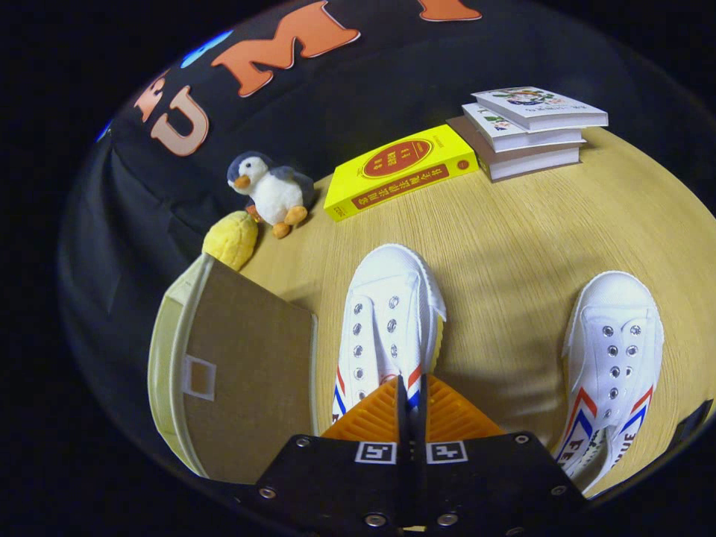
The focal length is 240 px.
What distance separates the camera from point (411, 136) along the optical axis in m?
0.446

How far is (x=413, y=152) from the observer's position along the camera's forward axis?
1.262 ft

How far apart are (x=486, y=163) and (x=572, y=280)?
0.219 m

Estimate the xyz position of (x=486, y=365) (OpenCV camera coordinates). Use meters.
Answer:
(0.104, 0.095, 0.170)

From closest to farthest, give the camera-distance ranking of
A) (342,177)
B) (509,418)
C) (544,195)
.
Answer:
(509,418), (544,195), (342,177)

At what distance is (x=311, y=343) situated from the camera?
293 millimetres

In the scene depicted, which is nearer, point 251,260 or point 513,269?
point 513,269

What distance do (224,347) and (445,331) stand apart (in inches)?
8.24

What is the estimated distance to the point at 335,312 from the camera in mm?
303

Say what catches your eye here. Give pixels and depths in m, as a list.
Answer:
- wooden table [523,239]: 0.220 m
- cream storage box [239,373]: 0.192 m
- plush penguin [270,190]: 0.466 m
- white canvas shoe [388,312]: 0.160 m
- yellow book [400,171]: 0.359 m

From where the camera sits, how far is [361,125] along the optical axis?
0.569 meters

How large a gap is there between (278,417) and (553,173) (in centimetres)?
49.6

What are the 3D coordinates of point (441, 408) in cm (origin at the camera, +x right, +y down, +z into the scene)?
(3.5, 7.6, 9.3)

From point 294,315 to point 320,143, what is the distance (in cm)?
59.5

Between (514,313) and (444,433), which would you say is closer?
(444,433)

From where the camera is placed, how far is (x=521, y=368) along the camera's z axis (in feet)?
0.494

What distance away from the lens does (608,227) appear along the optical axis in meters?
0.159

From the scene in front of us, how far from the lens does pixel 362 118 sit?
0.549 meters
